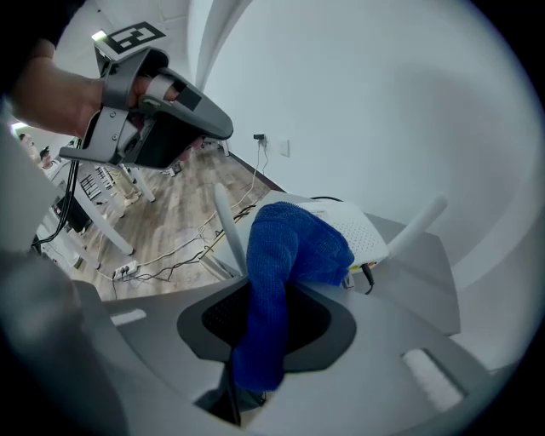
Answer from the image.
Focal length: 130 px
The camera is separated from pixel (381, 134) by 9.6 in.
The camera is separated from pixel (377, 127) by 9.6 in.
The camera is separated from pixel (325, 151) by 17.2 in.
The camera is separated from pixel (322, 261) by 4.2 in.
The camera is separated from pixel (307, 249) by 4.2 in.
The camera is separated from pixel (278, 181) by 33.7 in.
